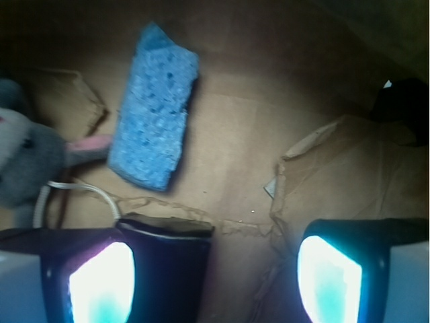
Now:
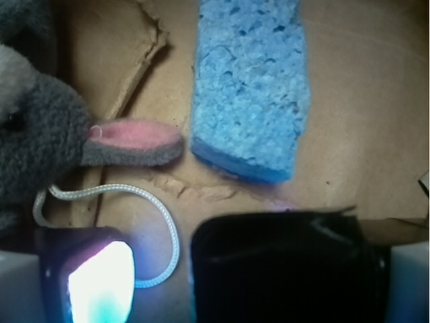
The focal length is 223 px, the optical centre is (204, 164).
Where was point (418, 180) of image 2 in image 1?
[263, 187]
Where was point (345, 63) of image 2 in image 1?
[216, 117]
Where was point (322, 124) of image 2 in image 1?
[200, 156]
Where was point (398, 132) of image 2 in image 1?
[249, 158]
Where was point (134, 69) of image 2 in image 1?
[84, 129]
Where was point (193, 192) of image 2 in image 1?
[124, 203]
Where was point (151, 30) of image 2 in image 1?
[93, 105]
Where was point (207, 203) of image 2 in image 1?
[132, 209]
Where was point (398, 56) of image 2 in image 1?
[253, 107]
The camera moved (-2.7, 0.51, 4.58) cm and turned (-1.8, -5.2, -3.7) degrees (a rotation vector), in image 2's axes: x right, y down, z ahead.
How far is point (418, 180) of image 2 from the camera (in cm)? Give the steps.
Match in image 1: (263, 187)
Lens distortion: too large to triangulate
Depth: about 6.2 cm
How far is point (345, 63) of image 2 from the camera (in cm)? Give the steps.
Match in image 1: (216, 117)
Lens distortion: too large to triangulate
Depth: about 6.7 cm
